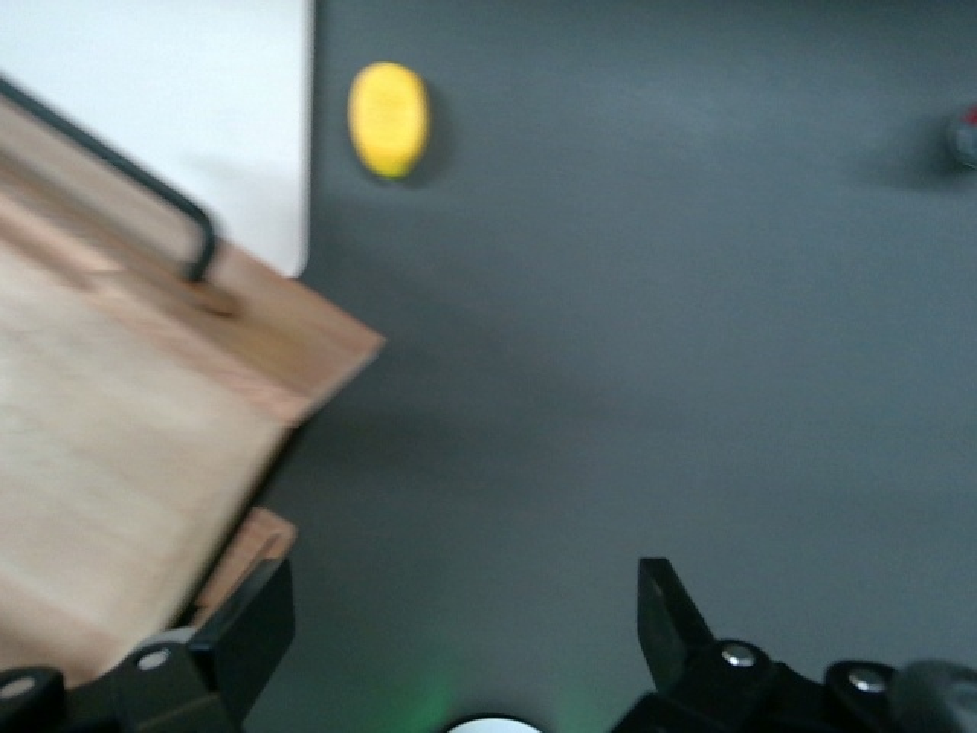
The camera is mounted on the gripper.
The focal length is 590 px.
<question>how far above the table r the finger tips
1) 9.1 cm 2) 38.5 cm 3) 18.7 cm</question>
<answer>2</answer>
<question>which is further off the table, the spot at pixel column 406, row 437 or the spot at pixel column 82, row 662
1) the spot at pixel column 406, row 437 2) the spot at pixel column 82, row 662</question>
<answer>2</answer>
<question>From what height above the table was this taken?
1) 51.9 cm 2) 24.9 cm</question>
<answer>1</answer>
